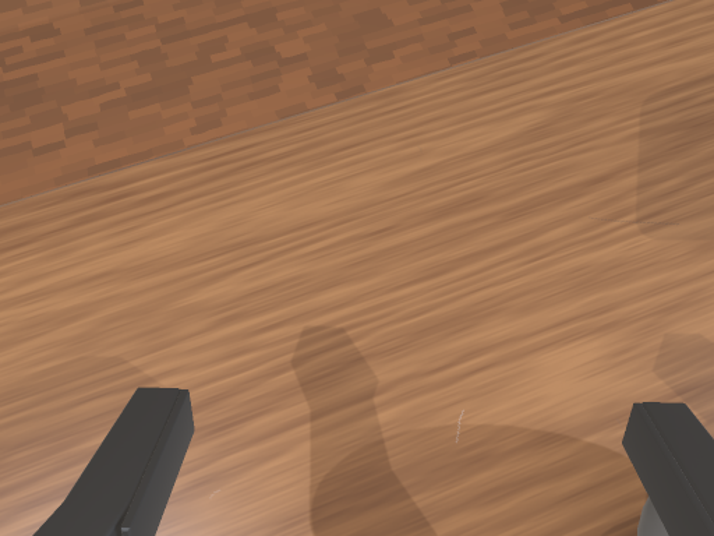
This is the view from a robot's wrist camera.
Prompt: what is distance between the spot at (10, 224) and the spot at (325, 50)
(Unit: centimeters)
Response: 88.5 centimeters.

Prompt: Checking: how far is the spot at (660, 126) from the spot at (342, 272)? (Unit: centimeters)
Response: 13.3 centimeters.

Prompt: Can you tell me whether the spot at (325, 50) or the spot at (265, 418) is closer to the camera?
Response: The spot at (265, 418).

